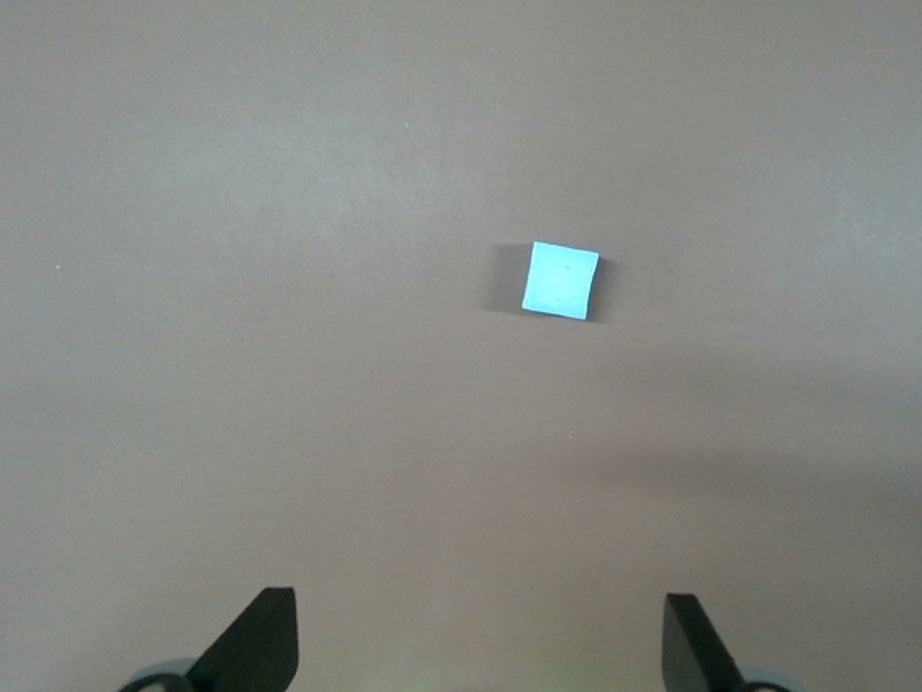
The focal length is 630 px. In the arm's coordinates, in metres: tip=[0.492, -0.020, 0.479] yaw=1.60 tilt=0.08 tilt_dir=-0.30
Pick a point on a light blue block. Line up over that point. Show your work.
Light blue block: at (563, 272)
Where the gripper would land: (522, 375)
Gap right in the picture ≈ 0.041 m
Gap up in the picture ≈ 0.101 m
Picture right, in the arm's axes = (cos(yaw), sin(yaw)) = (cos(1.60), sin(1.60)) = (-0.029, 1.000)
Picture up, in the arm's axes = (-sin(yaw), cos(yaw)) = (-1.000, -0.029)
Move = gap right × picture right + gap up × picture up = 0.041 × (-0.029, 1.000) + 0.101 × (-1.000, -0.029) = (-0.102, 0.038) m
Target = tip + move = (0.492, -0.020) + (-0.102, 0.038) = (0.390, 0.018) m
Distance to move = √((-0.102)² + 0.038²) = 0.109 m
Lined up before the move (within 0.02 m)? 0.109 ≥ 0.02, so no
